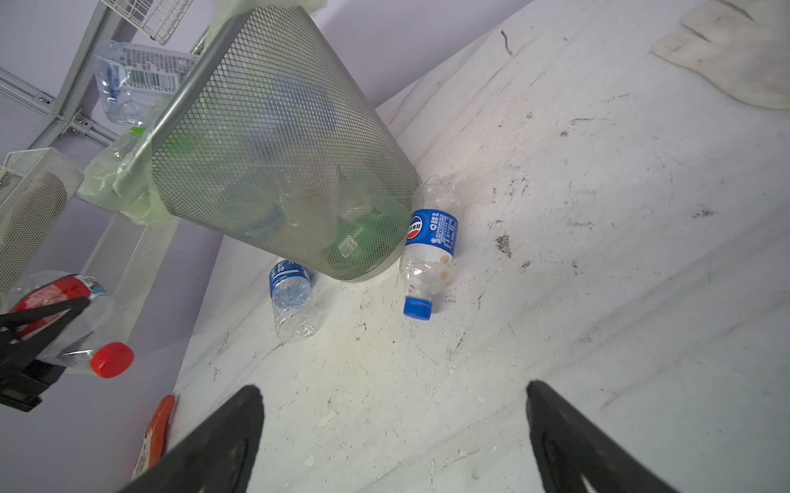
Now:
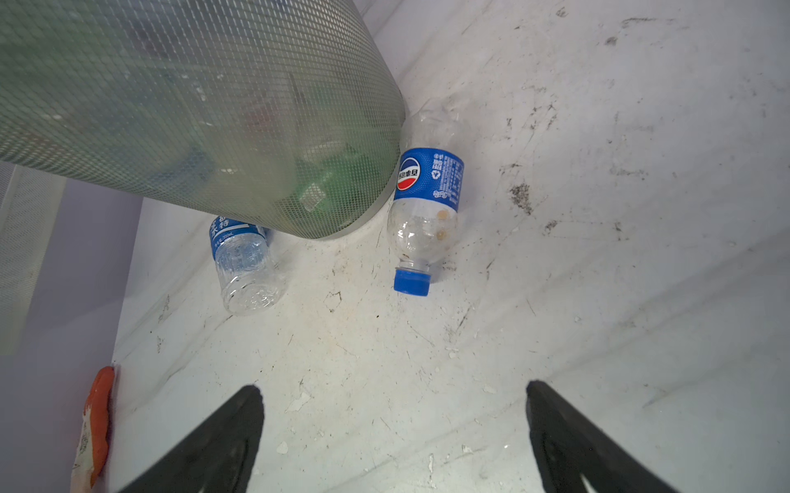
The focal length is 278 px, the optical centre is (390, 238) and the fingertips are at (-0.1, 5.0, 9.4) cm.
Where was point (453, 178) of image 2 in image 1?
[447, 230]
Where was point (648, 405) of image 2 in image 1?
[604, 406]
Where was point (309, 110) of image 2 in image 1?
[348, 186]
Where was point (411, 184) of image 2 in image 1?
[416, 234]
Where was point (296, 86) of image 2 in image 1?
[341, 172]
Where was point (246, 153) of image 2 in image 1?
[307, 213]
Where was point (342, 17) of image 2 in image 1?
[372, 128]
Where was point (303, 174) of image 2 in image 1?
[342, 228]
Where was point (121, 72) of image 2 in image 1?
[250, 170]
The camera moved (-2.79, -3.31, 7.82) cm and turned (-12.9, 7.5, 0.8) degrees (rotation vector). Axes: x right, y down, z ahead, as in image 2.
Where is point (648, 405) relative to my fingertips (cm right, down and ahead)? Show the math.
In image 1: (604, 406)
Lens distortion: small
Without the rotation = (604, 406) rotated by (12.9, -7.5, -0.8) degrees = (536, 318)
Parallax in x = 536 − 648 = -112 px
Pixels from centre = 536 − 390 = 146 px
Depth = (focal length × move right − pixels from centre × move ahead) ÷ parallax = (278 × (-2.79) − 146 × 7.82) ÷ (-112) = (-775.62 − 1141.72) ÷ (-112) = -1917.34 ÷ (-112) = 17.1 cm
Right of the camera ≈ 15.9 cm
Down from the camera ≈ 9.7 cm
From the fingertips = (right, down, depth) − fingertips = (15.9, 9.7, 17.1) − (-0.1, 5.0, 9.4) = (16.0, 4.7, 7.7) cm
Between the fingers? no
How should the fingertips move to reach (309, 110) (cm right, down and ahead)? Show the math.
In image 1: (348, 186)
Lens distortion: small
Without the rotation = (348, 186) rotated by (12.9, -7.5, -0.8) degrees = (304, 115)
Parallax in x = 304 − 309 = -5 px, too small to triangulate
Depth by eye ≈ 19.2 cm
Right of the camera ≈ -5.6 cm
Down from the camera ≈ -8.3 cm
From the fingertips = (right, down, depth) − fingertips = (-5.6, -8.3, 19.2) − (-0.1, 5.0, 9.4) = (-5.5, -13.3, 9.8) cm
Between the fingers? no
